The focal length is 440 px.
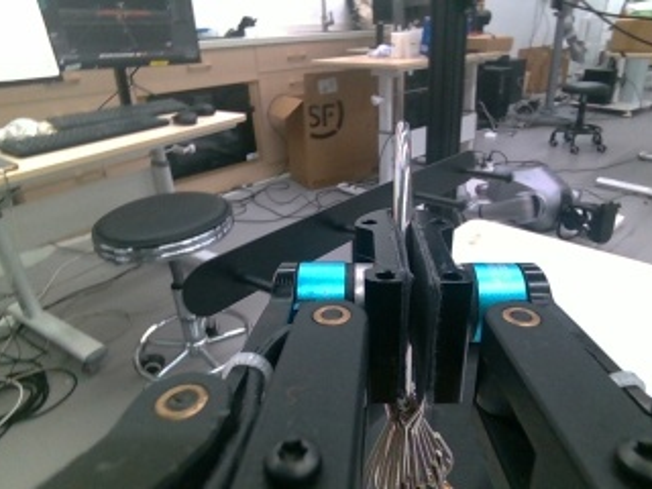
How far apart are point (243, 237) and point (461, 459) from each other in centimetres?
189.2

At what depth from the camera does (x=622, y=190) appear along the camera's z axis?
2.337m

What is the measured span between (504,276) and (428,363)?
0.074ft

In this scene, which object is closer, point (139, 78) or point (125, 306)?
point (125, 306)

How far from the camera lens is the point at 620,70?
3998 millimetres

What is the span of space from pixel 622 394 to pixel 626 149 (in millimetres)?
3666

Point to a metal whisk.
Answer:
(400, 174)

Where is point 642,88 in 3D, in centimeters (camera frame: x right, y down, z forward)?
(308.7, -152.2, 404.3)

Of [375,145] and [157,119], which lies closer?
[157,119]

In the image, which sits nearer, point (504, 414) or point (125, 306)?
point (504, 414)

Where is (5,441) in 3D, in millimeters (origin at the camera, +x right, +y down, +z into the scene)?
(-792, 488, 1157)

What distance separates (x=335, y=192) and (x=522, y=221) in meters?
1.096

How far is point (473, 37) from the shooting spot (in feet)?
7.405

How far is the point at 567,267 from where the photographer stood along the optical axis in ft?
1.727

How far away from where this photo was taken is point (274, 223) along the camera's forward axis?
2.253 meters

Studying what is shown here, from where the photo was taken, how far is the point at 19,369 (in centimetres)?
138.1

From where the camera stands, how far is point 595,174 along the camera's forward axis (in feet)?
8.437

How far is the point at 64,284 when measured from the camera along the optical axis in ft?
6.034
